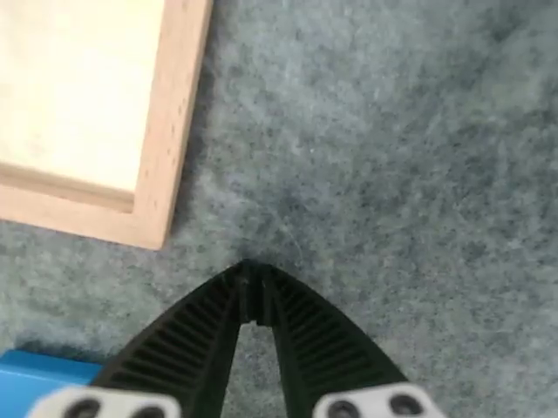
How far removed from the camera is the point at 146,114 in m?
0.102

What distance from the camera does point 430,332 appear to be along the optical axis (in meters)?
0.127

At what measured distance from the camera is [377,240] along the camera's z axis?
11.6cm

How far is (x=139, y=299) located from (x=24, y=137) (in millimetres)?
54

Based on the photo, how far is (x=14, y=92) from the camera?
9.9 centimetres

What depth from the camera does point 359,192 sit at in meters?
0.111

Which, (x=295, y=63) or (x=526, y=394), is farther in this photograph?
(x=526, y=394)

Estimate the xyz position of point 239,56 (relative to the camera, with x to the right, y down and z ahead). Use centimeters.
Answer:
(-1.2, -3.9, 10.0)

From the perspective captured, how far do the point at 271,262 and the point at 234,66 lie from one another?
0.056m

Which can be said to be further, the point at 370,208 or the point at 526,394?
the point at 526,394

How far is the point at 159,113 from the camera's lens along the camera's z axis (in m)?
0.096

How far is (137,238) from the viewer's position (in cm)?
10.5

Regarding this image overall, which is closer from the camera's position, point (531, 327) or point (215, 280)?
point (215, 280)

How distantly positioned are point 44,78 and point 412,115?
95 mm

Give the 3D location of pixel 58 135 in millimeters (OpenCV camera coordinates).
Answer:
(-60, -19, 103)

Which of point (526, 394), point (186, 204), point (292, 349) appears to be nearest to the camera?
point (292, 349)

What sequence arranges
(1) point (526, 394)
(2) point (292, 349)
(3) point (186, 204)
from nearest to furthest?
(2) point (292, 349)
(3) point (186, 204)
(1) point (526, 394)

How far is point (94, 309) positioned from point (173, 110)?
0.220ft

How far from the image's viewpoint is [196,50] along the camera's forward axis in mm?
91

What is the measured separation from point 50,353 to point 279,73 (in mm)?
111

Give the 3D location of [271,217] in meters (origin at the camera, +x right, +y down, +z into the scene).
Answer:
(-0.005, 0.002, 0.113)

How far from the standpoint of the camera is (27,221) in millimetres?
102
